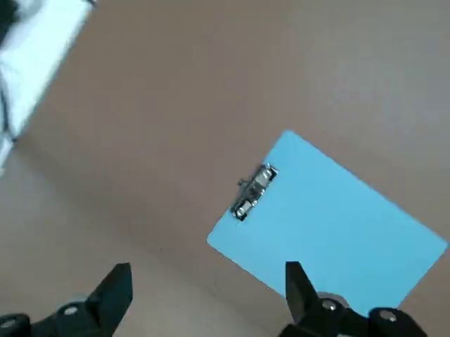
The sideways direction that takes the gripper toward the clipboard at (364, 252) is right.
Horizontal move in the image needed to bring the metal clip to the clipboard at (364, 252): right.
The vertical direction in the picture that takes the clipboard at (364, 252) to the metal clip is up.
